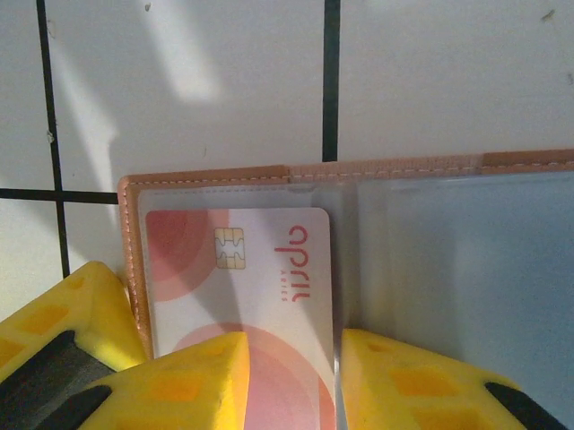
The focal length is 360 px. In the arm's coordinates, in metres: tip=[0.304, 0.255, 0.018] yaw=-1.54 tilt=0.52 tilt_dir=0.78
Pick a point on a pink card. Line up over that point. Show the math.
Pink card: at (241, 269)
Where the gripper would land: (295, 348)
Gap right in the picture ≈ -0.014 m
Gap up in the picture ≈ 0.020 m
Picture right, in the arm's axes = (cos(yaw), sin(yaw)) = (cos(-1.54), sin(-1.54)) = (0.031, -1.000)
Picture up, in the arm's axes = (-sin(yaw), cos(yaw)) = (1.000, 0.031)
Move = gap right × picture right + gap up × picture up = -0.014 × (0.031, -1.000) + 0.020 × (1.000, 0.031) = (0.020, 0.015) m
New position = tip + move = (0.304, 0.255) + (0.020, 0.015) = (0.324, 0.270) m
Distance to move = √(0.020² + 0.015²) = 0.025 m
Lined up to begin with (within 0.02 m)? 0.025 ≥ 0.02, so no
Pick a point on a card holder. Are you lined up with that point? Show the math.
Card holder: at (449, 250)
Where the gripper would land: (295, 348)
Gap right in the picture ≈ 0.037 m
Gap up in the picture ≈ 0.027 m
Picture right, in the arm's axes = (cos(yaw), sin(yaw)) = (cos(-1.54), sin(-1.54)) = (0.031, -1.000)
Picture up, in the arm's axes = (-sin(yaw), cos(yaw)) = (1.000, 0.031)
Move = gap right × picture right + gap up × picture up = 0.037 × (0.031, -1.000) + 0.027 × (1.000, 0.031) = (0.028, -0.036) m
New position = tip + move = (0.304, 0.255) + (0.028, -0.036) = (0.332, 0.219) m
Distance to move = √(0.028² + (-0.036)²) = 0.046 m
Lined up (within 0.02 m)? 0.046 ≥ 0.02, so no
